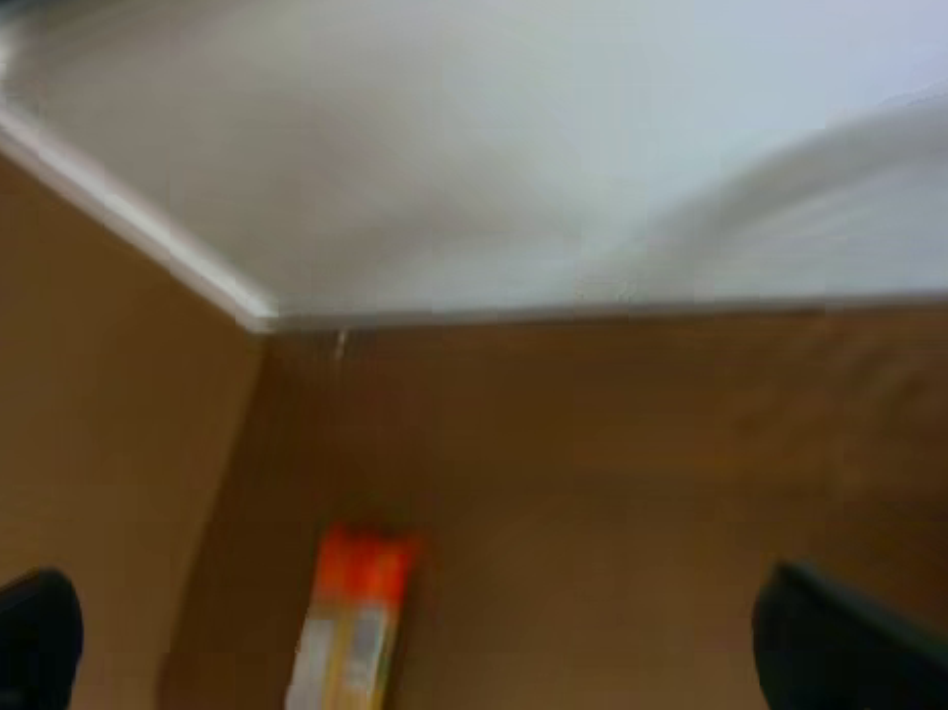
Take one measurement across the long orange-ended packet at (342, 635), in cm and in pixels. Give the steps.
Actual size ≈ 7.9 cm
Edge pixels: (303, 628), (394, 645)
Apparent size = sqrt((394 - 303)^2 + (645 - 628)^2) = 93 px
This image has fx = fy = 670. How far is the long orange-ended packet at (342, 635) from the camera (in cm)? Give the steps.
Depth = focal length * actual size / apparent size = 670 * 7.9 / 93 = 56.9 cm
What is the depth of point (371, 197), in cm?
53.9
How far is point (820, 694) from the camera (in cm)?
7.9
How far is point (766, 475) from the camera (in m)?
0.480
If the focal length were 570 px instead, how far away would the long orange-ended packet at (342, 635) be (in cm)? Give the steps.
Depth = focal length * actual size / apparent size = 570 * 7.9 / 93 = 48.4 cm
